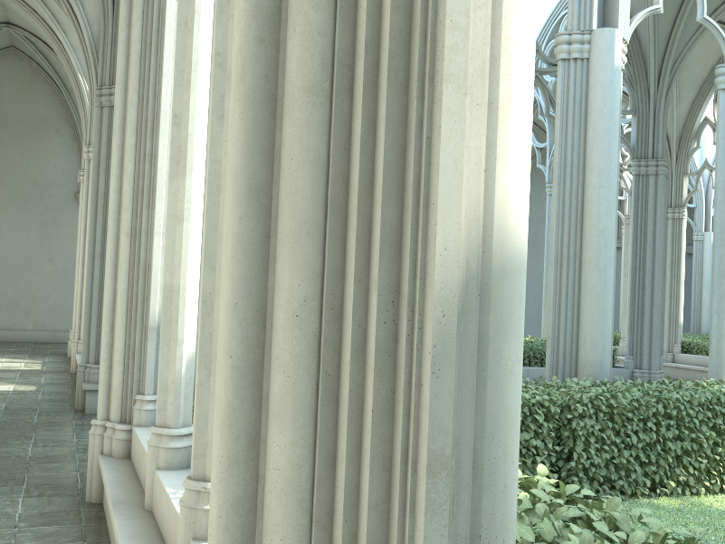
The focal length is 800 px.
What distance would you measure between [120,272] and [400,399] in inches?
189

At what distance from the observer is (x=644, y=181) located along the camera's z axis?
13.2 meters

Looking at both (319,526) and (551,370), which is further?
(551,370)

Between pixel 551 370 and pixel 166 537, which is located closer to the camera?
pixel 166 537

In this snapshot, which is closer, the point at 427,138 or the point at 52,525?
the point at 427,138

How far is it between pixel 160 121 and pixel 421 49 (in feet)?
15.2

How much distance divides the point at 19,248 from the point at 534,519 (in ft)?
70.3

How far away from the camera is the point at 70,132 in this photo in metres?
22.1

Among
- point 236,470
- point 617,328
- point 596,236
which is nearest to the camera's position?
point 236,470

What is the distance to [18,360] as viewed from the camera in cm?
1635

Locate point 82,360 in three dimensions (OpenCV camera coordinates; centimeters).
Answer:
(-350, 111, 1019)

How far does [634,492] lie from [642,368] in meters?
7.11

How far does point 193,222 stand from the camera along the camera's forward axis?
14.6 ft

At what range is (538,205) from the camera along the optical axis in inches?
1073

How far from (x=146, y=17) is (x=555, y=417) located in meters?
4.20

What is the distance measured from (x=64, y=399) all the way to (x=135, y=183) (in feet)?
20.3

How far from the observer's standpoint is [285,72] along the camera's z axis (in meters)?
1.57

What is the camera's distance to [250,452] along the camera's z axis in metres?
1.56

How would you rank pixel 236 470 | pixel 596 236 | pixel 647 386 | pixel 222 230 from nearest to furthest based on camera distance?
pixel 236 470
pixel 222 230
pixel 647 386
pixel 596 236

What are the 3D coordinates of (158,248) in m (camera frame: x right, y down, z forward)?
(-1.44, -0.17, 5.73)

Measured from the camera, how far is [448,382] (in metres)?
1.39

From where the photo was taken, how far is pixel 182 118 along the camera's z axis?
4.44 m

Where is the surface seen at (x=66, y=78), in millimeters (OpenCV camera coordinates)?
(-7703, -5047, 21263)
